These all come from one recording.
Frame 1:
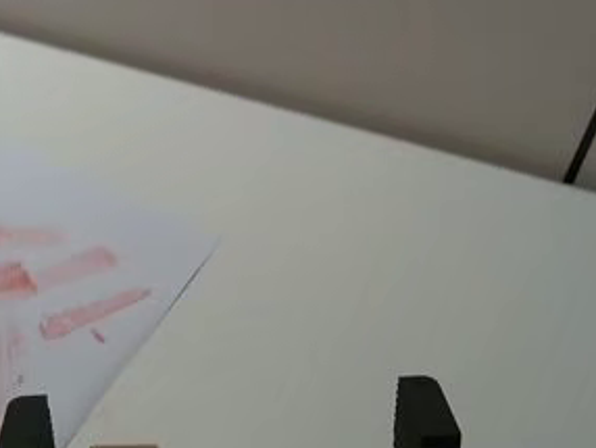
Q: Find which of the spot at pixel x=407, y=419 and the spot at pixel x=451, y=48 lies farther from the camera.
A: the spot at pixel x=451, y=48
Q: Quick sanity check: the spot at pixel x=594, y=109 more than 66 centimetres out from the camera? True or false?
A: false
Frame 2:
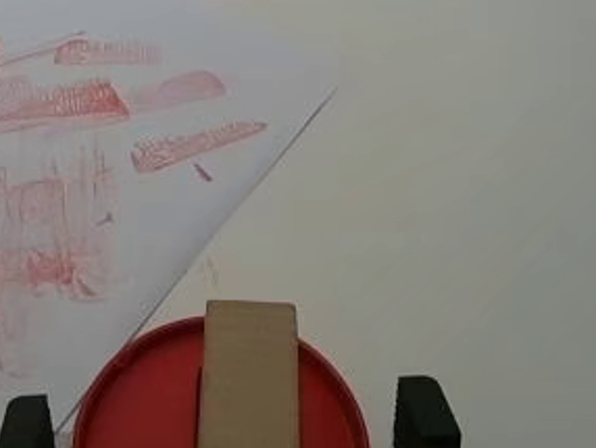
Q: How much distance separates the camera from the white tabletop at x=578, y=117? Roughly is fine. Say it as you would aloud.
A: twenty-seven centimetres
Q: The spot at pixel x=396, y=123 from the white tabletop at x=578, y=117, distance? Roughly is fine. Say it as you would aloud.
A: six centimetres
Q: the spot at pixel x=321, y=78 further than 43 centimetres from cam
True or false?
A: false
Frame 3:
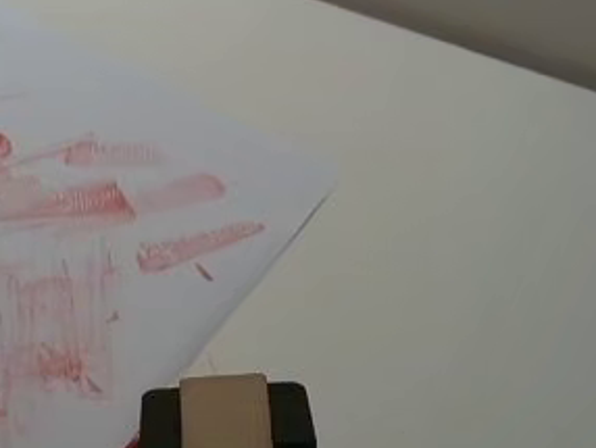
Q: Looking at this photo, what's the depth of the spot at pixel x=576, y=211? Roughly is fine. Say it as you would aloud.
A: twenty-eight centimetres
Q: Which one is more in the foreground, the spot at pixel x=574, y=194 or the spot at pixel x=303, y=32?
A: the spot at pixel x=574, y=194
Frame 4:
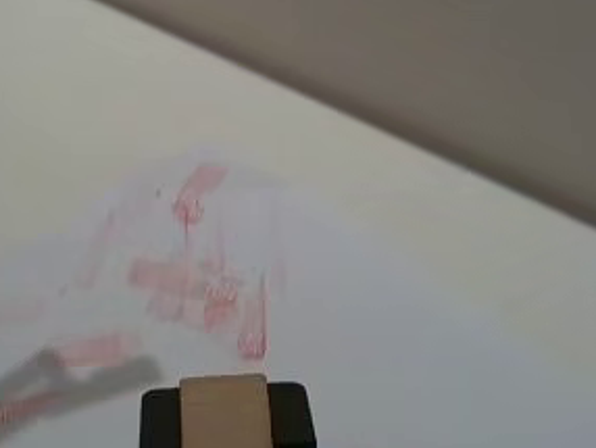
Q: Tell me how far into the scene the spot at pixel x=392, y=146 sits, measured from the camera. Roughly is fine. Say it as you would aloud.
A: thirty-five centimetres
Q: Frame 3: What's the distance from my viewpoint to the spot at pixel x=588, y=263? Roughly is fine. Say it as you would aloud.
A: twenty-seven centimetres
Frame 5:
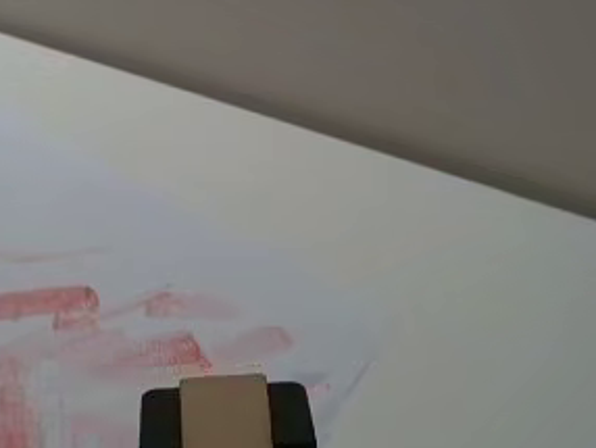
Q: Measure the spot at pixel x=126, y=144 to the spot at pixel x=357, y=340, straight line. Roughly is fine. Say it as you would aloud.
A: fifteen centimetres
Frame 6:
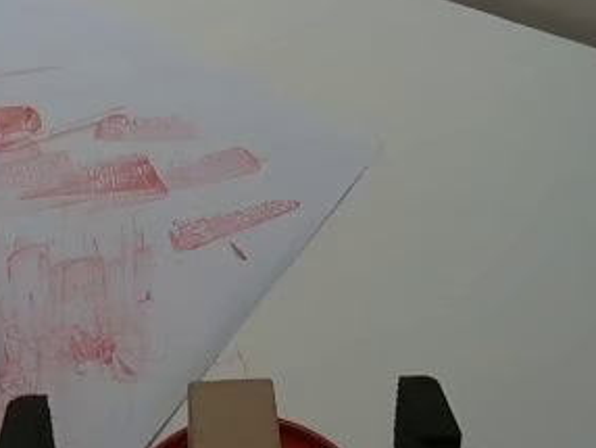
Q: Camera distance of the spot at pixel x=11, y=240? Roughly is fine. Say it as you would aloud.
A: twenty-four centimetres
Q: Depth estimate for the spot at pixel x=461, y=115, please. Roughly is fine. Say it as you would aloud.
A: twenty-nine centimetres
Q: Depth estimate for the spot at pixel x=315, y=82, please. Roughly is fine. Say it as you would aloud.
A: thirty centimetres
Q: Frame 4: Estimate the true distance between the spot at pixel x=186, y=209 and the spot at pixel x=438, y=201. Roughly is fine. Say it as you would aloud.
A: ten centimetres
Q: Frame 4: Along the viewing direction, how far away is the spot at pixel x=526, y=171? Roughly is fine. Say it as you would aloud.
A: thirty-four centimetres
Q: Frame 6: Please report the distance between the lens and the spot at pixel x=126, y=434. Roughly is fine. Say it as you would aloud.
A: twenty-one centimetres
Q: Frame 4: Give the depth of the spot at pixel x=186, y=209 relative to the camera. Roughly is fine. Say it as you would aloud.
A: thirty-two centimetres
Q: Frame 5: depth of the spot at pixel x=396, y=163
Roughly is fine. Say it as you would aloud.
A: thirty-seven centimetres
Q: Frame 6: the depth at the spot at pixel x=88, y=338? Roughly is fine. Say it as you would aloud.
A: twenty-three centimetres
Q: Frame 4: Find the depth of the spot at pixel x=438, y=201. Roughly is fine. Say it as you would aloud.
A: thirty-three centimetres
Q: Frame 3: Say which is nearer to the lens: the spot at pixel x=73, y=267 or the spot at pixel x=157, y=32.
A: the spot at pixel x=73, y=267
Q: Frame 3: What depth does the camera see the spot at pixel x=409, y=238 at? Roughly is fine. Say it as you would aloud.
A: twenty-seven centimetres
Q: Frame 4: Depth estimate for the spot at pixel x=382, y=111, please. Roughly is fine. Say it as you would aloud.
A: thirty-seven centimetres
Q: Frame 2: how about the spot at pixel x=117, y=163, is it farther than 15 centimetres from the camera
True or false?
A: true
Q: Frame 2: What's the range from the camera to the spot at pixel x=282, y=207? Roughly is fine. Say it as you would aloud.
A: twenty-four centimetres
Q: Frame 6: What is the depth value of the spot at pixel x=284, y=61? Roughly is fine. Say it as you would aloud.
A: thirty centimetres
